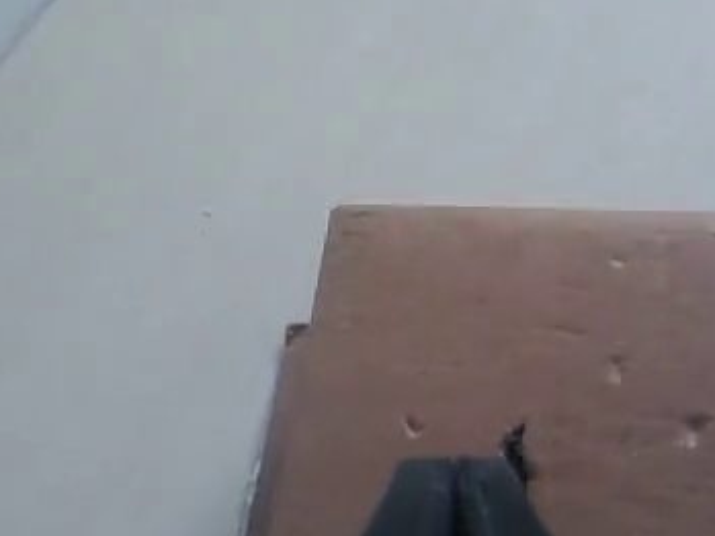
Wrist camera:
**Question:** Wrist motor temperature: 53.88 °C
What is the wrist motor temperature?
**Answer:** The wrist motor temperature is 53.88 °C.

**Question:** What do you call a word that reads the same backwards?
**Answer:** A palindrome

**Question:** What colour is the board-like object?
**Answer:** It is reddish brown.

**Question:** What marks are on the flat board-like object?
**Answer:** It has several small dents or nicks and a dark mark.

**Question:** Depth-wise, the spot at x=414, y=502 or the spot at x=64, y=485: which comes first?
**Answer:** The spot at x=414, y=502

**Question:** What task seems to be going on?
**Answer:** Gripper positioned over a flat object

